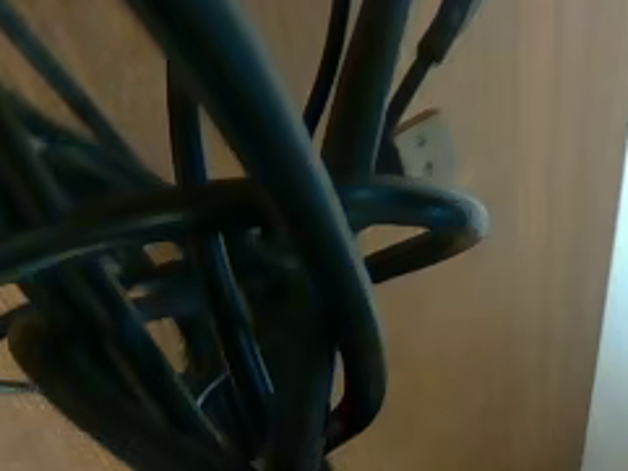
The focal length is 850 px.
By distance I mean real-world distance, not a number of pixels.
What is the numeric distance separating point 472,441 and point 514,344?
0.287 ft

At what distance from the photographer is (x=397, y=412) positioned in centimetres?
53.2

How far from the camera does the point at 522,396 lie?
27.72 inches

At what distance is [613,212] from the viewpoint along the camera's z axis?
68.0cm

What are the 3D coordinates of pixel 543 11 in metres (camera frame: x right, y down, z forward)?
(0.122, -0.119, 0.460)

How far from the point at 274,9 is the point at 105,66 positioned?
0.07 metres

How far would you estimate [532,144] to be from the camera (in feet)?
1.70

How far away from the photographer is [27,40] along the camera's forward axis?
0.785ft

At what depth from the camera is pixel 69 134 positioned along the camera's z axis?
0.869 feet

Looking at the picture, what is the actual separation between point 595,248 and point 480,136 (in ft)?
0.87

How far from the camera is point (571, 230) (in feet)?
2.07

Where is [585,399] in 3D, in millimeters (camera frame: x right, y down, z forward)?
(277, 169, 861)

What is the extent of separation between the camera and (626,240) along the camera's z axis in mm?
705

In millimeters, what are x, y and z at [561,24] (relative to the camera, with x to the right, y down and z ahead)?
(139, -118, 482)

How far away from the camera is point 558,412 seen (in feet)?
2.64
